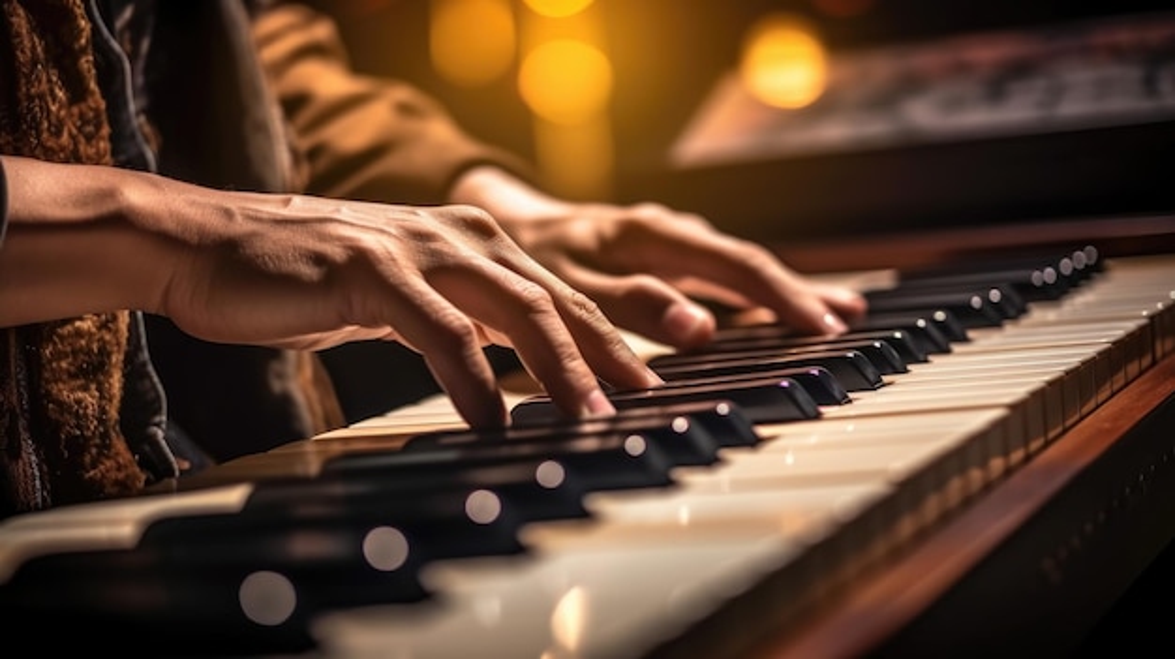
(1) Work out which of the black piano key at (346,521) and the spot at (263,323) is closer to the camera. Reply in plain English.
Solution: The black piano key at (346,521) is the nearer one.
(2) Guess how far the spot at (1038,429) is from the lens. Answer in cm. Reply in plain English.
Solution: Close to 78.0 centimeters.
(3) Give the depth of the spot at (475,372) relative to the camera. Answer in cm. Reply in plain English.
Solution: Somewhere near 77.6 centimeters.
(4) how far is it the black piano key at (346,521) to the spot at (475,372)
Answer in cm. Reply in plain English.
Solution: 11.6 centimeters or so.
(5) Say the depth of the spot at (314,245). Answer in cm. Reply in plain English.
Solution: Around 78.8 centimeters.
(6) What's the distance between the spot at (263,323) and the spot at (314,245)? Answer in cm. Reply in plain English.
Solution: roughly 2.6 centimeters
